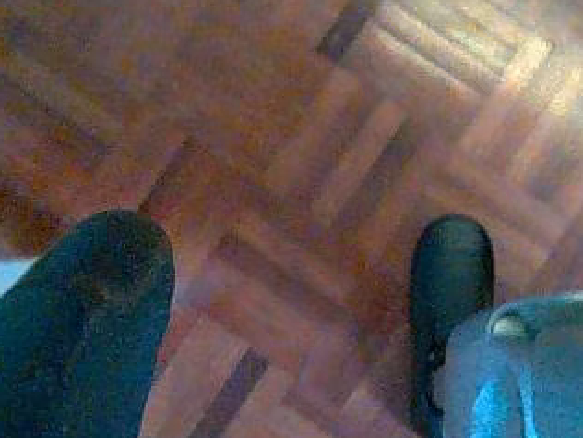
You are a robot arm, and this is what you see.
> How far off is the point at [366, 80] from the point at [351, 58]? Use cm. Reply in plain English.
About 2.2 cm, straight-line.
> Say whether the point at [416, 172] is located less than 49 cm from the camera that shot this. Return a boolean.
False
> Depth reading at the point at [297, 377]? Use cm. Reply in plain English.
64.5 cm, roughly.
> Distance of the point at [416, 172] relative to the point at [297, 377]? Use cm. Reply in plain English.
About 20.1 cm, straight-line.
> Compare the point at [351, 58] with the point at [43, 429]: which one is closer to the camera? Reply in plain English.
It looks like the point at [43, 429] is nearer.
